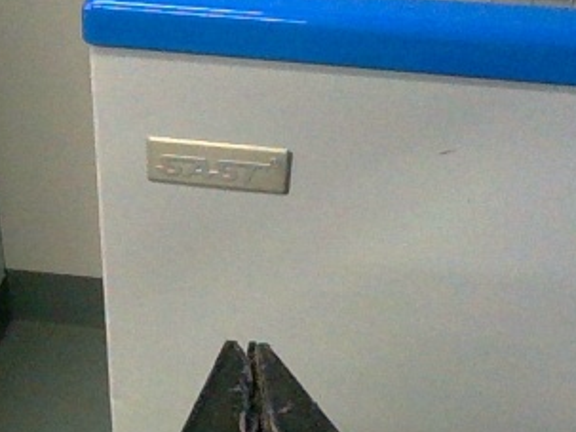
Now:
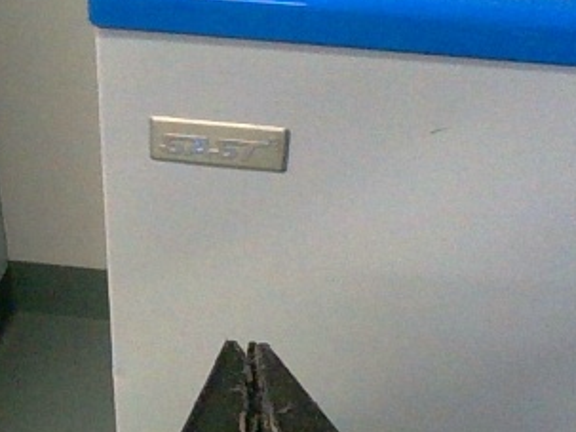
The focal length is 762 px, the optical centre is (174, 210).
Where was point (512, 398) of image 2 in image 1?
[521, 424]
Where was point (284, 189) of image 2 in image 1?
[285, 211]
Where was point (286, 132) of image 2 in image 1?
[287, 153]
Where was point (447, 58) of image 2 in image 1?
[456, 77]
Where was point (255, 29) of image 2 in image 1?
[255, 47]
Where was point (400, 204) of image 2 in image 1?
[405, 227]
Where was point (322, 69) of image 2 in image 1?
[325, 88]
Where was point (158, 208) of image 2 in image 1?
[155, 229]
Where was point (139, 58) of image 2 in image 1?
[135, 75]
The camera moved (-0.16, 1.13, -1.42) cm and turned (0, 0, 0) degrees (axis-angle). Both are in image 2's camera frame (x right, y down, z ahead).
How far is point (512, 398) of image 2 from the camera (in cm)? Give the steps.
Same point in image 1: (521, 424)
Lens distortion: small
With the camera's turn undone = (521, 424) rotated by (0, 0, 0) degrees = (521, 424)
Shift in y = 424 - 398 = 26 px
Pixels from centre = 424 - 210 = 214 px
Depth = (focal length · move down - pixels from centre · move ahead) / shift = (762 · 1.13 - 214 · (-1.42)) / 26 = (861.06 - (-303.88)) / 26 = 1164.94 / 26 = 44.8 cm
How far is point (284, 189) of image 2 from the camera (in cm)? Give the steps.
Same point in image 1: (285, 211)
Lens distortion: small
With the camera's turn undone = (285, 211) rotated by (0, 0, 0) degrees = (285, 211)
Shift in y = 211 - 189 = 22 px
Pixels from centre = 211 - 210 = 1 px
Depth = (focal length · move down - pixels from centre · move ahead) / shift = (762 · 1.13 - 1 · (-1.42)) / 22 = (861.06 - (-1.42)) / 22 = 862.48 / 22 = 39.2 cm
